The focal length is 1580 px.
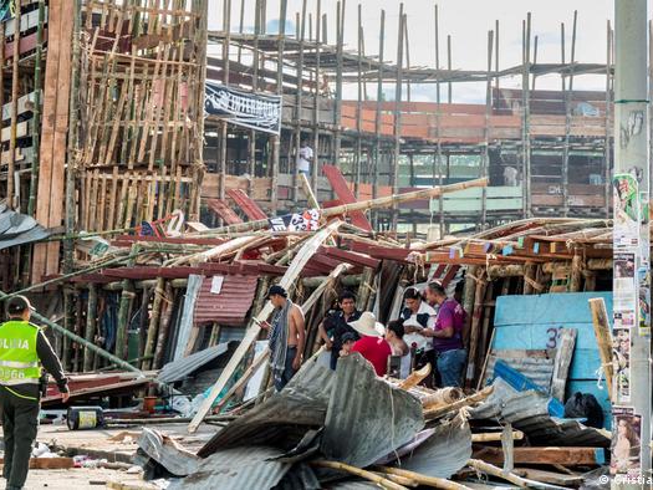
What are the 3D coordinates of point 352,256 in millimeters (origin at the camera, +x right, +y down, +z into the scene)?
(339, 154, 20579)

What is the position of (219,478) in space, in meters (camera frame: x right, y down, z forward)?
(-0.81, 1.76, 11.98)

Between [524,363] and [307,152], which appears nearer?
[524,363]

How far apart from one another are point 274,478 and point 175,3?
77.6 ft

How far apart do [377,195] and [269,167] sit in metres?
5.19

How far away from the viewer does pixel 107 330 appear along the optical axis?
2789 cm

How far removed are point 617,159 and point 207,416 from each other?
11.3 metres

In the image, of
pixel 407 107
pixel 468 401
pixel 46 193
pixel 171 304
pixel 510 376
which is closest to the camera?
pixel 468 401

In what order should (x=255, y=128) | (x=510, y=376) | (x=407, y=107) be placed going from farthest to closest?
(x=407, y=107) → (x=255, y=128) → (x=510, y=376)

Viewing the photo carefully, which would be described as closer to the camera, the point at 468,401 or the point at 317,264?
the point at 468,401

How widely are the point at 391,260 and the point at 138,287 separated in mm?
7734

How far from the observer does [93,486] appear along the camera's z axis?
13630 millimetres

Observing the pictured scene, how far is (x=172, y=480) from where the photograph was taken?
13.1m

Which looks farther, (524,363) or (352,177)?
(352,177)

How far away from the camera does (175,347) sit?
25341mm

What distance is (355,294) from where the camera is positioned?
2138 cm

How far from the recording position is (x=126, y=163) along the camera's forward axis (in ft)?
109

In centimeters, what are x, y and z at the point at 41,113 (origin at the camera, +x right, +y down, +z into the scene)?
(-586, -270, 3256)

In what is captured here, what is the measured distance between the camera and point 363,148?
61.9m

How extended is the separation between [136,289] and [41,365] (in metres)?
13.8

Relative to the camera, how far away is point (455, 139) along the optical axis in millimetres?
61037

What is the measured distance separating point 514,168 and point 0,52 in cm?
3078

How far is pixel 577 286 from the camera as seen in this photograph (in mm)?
17253
